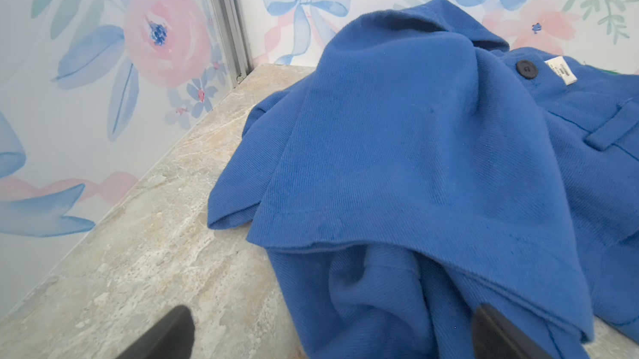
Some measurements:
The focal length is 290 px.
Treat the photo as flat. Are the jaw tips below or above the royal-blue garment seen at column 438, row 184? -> In the photo, the jaw tips are below the royal-blue garment seen at column 438, row 184.
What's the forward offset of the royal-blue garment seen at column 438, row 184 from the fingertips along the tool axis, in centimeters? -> I'd say 7.3 cm.
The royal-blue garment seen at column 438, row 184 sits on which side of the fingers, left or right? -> Easy: right.
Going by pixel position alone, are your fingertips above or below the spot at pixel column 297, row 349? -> In the image, the fingertips are above the spot at pixel column 297, row 349.
